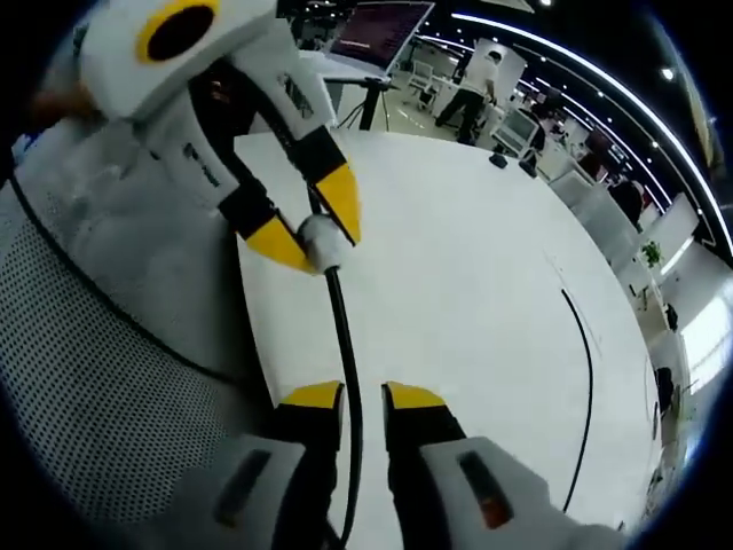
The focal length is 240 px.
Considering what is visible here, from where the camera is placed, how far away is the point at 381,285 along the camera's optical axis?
0.276 metres

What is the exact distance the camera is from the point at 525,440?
0.648 ft

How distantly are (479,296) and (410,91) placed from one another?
5.249 m

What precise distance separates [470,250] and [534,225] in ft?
1.019

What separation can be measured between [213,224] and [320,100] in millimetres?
247

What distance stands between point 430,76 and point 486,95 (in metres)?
1.257

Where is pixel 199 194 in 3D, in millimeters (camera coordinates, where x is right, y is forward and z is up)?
(-75, 85, 38)

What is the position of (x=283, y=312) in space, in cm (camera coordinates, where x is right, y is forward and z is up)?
(-8.3, 22.9, -3.4)

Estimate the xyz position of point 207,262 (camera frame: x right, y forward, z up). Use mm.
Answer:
(-177, 228, 17)

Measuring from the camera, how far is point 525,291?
34.1 centimetres

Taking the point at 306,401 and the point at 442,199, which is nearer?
the point at 306,401

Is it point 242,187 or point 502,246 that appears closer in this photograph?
point 242,187

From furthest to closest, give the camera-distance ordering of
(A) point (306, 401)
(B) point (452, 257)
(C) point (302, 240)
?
(B) point (452, 257), (C) point (302, 240), (A) point (306, 401)

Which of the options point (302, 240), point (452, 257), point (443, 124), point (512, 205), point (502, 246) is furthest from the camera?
point (443, 124)

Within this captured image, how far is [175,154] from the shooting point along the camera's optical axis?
0.071m

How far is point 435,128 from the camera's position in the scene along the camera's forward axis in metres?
3.129

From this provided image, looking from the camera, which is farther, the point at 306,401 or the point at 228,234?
the point at 228,234

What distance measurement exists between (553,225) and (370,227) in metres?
0.608

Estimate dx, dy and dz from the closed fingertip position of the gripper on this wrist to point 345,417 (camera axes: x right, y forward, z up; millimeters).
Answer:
(-23, 60, -60)

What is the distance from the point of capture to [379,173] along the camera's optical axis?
415mm

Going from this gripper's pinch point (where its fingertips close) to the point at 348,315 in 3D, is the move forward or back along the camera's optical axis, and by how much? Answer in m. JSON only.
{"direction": "forward", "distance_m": 0.120}

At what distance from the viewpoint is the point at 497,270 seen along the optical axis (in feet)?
1.142

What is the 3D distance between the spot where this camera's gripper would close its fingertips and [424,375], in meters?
0.121

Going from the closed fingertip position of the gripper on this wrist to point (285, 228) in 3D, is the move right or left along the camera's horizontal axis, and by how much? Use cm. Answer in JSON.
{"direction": "left", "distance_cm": 4.3}

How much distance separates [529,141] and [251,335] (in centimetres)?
304.8

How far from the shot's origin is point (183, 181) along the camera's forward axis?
0.079m

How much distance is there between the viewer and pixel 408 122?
2967 mm
